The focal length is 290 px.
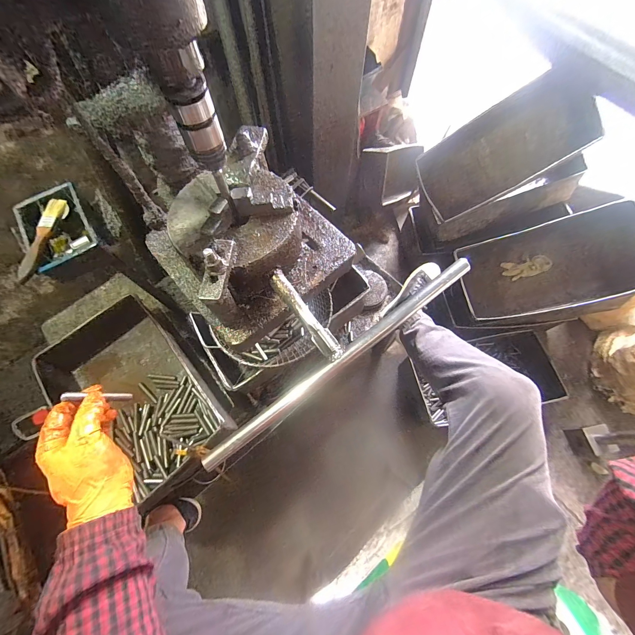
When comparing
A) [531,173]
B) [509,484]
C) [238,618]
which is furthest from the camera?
[531,173]

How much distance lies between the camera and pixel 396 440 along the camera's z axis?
4.076 feet

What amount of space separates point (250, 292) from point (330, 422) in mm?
1008

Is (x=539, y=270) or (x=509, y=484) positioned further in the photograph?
(x=539, y=270)

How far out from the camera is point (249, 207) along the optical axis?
0.420m

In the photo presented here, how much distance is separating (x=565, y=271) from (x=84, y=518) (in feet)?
5.388

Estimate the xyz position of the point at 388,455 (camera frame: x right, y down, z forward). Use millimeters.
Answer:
(299, 582, 1232)

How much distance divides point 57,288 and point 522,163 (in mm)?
2154

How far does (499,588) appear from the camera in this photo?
40.1 centimetres

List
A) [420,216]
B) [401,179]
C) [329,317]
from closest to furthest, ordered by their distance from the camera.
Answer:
[329,317] → [420,216] → [401,179]

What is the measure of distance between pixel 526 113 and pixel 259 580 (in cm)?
206.9

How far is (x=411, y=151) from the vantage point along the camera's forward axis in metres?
1.833

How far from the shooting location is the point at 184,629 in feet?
1.167

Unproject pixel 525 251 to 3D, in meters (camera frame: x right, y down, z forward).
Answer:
(0.928, -0.296, 1.296)

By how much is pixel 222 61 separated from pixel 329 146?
471 millimetres

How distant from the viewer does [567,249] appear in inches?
46.88

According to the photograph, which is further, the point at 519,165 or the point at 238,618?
the point at 519,165

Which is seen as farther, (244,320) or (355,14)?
(355,14)

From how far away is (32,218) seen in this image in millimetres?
483

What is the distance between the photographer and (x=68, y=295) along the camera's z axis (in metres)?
1.404

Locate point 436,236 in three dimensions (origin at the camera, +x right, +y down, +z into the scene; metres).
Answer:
(0.602, -0.412, 1.480)

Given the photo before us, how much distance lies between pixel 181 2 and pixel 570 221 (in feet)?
4.691

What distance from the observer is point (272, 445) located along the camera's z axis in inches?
49.60
